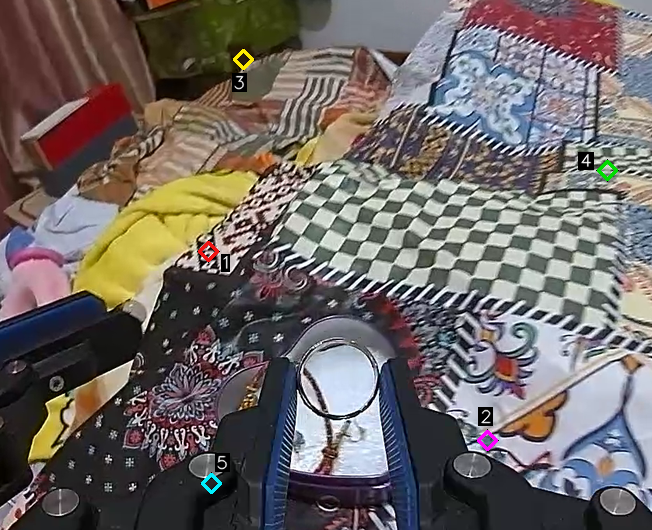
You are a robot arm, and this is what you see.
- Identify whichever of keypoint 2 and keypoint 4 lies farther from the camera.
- Given keypoint 2 and keypoint 4, the farther one from the lens is keypoint 4.
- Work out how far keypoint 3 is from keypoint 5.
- Measured in 3D, the distance from keypoint 3 to keypoint 5 is 1.297 m.
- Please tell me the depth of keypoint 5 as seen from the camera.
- In camera coordinates, keypoint 5 has a depth of 0.073 m.
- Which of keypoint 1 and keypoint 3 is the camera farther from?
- Of keypoint 1 and keypoint 3, the camera is farther from keypoint 3.
